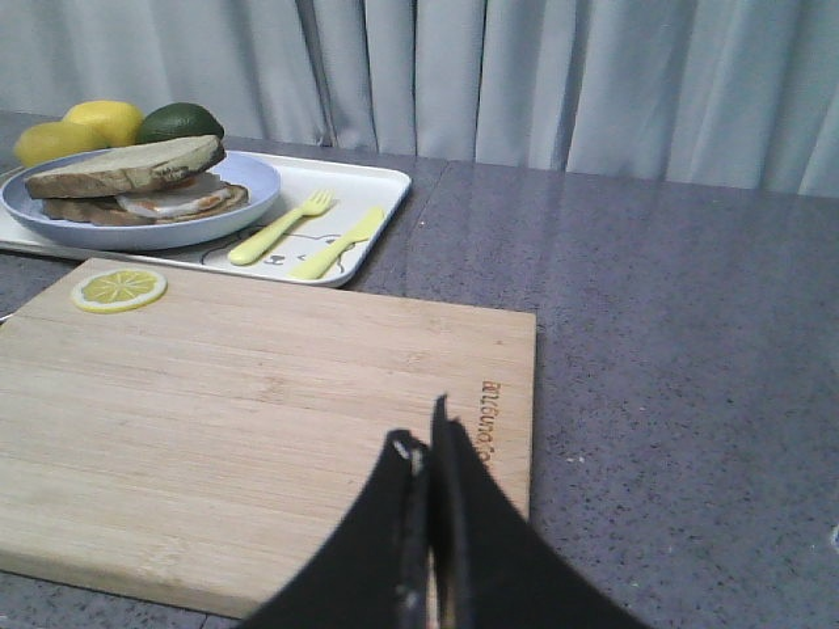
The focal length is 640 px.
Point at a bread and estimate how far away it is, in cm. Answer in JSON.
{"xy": [152, 167], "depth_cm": 50.7}
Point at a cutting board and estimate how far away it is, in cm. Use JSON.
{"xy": [193, 435], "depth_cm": 32.6}
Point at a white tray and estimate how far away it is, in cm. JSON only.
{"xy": [359, 186], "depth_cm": 68.2}
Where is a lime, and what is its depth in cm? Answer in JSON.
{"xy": [178, 118], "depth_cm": 66.8}
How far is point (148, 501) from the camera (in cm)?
29.0
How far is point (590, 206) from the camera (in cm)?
67.2
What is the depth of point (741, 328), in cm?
47.1
